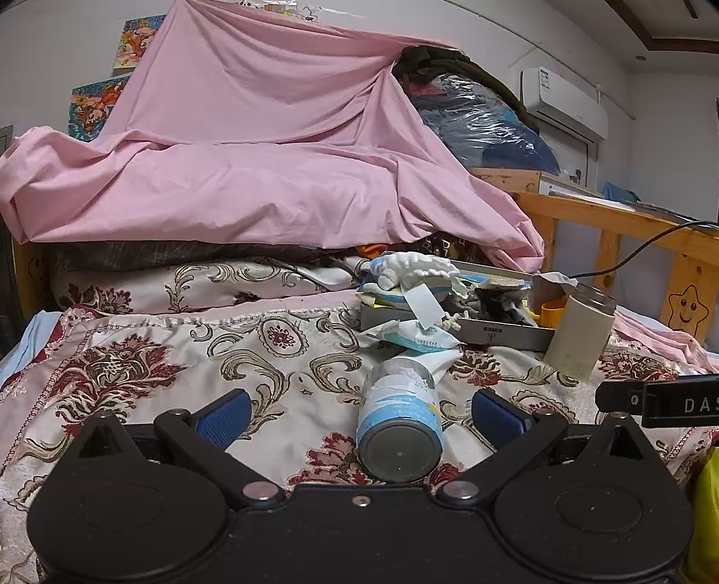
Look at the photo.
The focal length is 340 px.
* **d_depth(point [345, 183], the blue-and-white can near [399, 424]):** 46 cm
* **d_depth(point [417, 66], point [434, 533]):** 119 cm
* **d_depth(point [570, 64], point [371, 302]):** 125 cm
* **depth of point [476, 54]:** 149 cm
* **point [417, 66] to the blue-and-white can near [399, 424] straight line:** 150 cm
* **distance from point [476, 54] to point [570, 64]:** 92 cm
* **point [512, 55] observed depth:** 155 cm
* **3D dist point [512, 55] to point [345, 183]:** 178 cm
